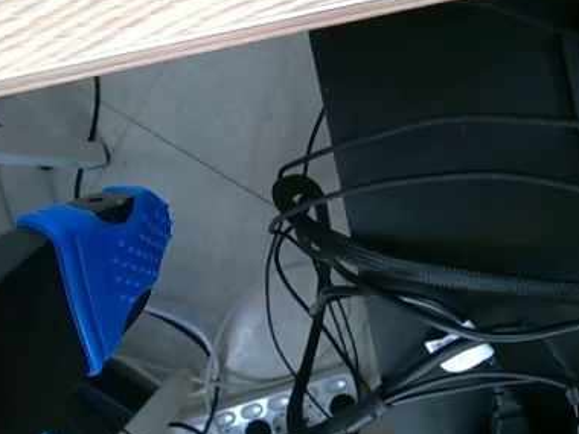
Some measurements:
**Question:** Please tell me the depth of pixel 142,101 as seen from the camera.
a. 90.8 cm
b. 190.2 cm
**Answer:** a

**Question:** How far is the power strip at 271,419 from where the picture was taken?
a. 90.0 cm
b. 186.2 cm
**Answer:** a

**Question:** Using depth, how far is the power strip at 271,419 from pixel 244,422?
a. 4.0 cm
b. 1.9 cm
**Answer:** a

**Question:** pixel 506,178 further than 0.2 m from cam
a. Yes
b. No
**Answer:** a

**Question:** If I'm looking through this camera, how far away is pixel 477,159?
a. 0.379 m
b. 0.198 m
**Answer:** a

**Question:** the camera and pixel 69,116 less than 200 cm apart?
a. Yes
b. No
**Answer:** a

